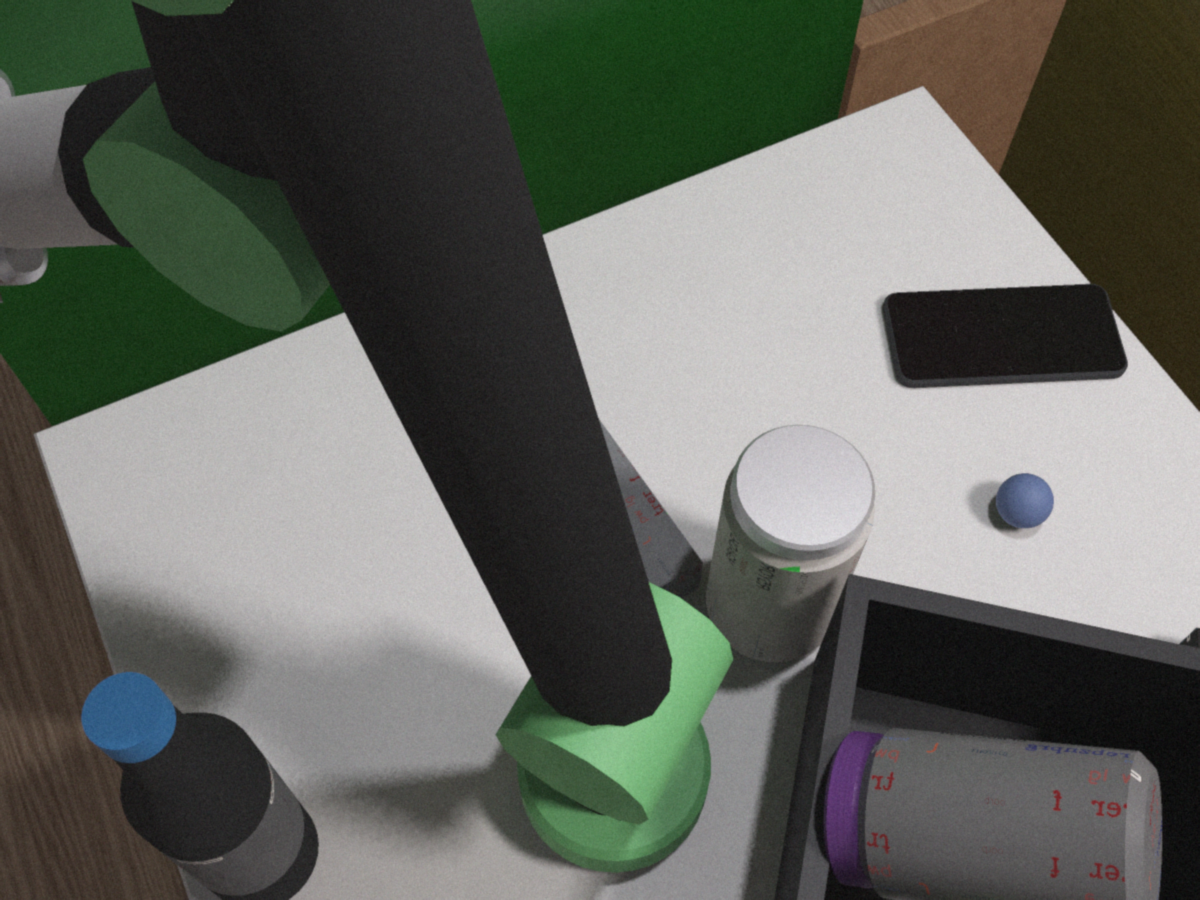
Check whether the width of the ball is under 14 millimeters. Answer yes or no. no
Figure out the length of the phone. 148 millimeters
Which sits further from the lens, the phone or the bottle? the phone
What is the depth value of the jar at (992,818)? 531 millimeters
